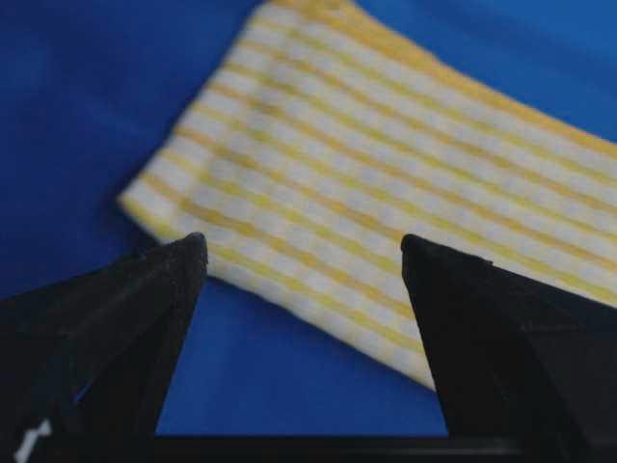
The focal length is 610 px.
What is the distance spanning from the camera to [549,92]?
0.281 m

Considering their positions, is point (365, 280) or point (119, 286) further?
point (365, 280)

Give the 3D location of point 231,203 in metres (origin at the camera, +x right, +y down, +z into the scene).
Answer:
(-0.027, -0.010, 0.248)

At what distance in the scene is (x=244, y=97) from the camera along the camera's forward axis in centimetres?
26.7

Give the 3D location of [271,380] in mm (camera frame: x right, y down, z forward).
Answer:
(-10, 57, 229)

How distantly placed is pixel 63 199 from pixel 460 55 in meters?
0.188

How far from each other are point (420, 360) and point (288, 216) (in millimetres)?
76

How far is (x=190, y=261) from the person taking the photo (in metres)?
0.145

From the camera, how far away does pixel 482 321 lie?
0.338ft

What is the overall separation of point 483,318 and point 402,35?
0.213m

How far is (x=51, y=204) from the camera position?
24.7 cm

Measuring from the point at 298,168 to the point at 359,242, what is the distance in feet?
0.132

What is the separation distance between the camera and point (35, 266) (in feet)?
0.783

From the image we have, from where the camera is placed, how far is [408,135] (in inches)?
10.46

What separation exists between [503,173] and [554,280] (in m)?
0.050

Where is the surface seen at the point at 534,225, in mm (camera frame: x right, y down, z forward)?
(99, -1, 255)

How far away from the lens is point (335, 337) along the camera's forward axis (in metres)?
0.236

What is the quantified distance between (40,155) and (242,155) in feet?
0.274

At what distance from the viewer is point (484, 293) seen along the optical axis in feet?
0.342

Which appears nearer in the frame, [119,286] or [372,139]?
[119,286]

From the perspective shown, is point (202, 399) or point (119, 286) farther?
point (202, 399)
